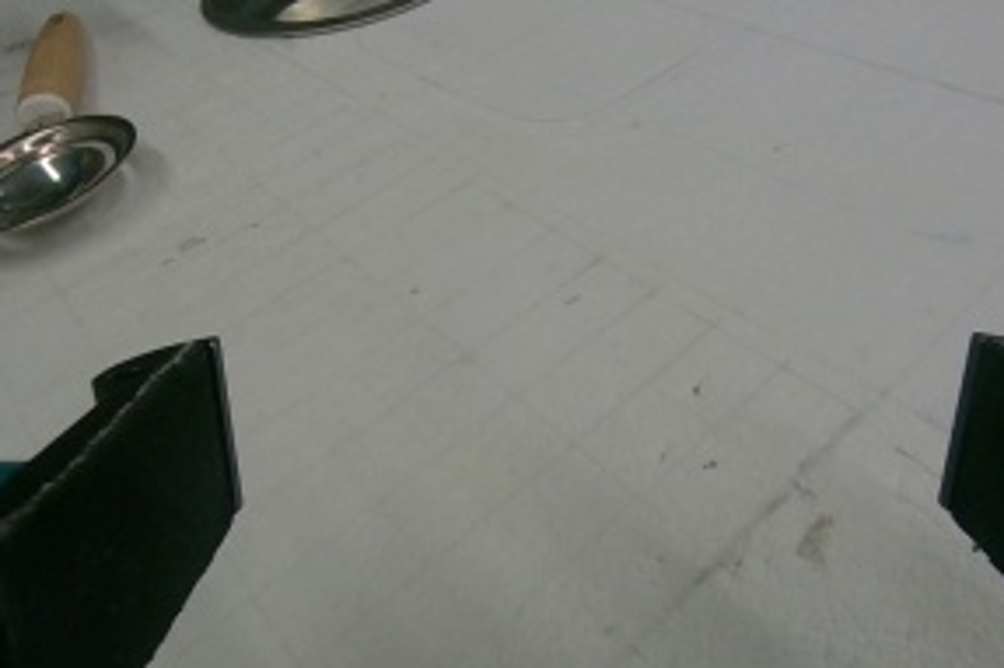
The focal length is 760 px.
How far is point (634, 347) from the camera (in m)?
0.185
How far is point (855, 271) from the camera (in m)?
0.194
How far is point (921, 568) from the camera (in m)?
0.138
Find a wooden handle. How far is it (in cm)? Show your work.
Pixel: (50, 89)
Edges: (26, 64), (83, 79)
Span in the image = sqrt((83 - 26)**2 + (79 - 64)**2) = 59 px
Physical span ~ 2.4 cm
Distance from the camera = focal length * physical span / span in the image = 760 * 2.4 / 59 = 30.9 cm
